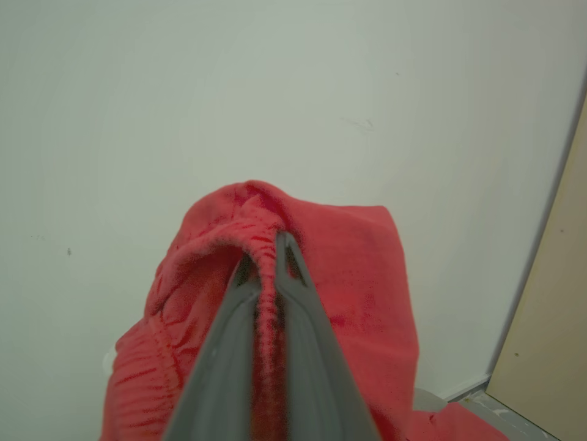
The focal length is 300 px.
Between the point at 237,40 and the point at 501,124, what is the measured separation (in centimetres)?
74.0

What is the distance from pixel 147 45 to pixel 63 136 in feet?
0.494

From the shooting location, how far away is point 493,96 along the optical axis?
2.541ft

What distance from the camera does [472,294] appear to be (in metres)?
0.902

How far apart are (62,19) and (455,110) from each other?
735 millimetres

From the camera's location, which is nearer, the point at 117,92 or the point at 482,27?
the point at 117,92

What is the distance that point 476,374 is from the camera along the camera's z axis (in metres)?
1.056

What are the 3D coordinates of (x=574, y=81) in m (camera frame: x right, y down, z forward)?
(0.880, -0.435, 0.987)

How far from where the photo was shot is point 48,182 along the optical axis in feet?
1.052

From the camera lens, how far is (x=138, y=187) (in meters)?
0.377

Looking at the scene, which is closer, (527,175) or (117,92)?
(117,92)

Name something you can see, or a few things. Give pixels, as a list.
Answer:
- red garment (364,275)

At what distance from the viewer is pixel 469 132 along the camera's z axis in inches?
29.69

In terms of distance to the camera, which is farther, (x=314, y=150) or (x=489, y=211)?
(x=489, y=211)

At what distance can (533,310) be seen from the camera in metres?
1.096

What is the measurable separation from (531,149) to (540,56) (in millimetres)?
257

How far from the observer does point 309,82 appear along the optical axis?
491 millimetres

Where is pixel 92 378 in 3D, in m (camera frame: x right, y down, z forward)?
(-0.277, 0.217, 0.371)
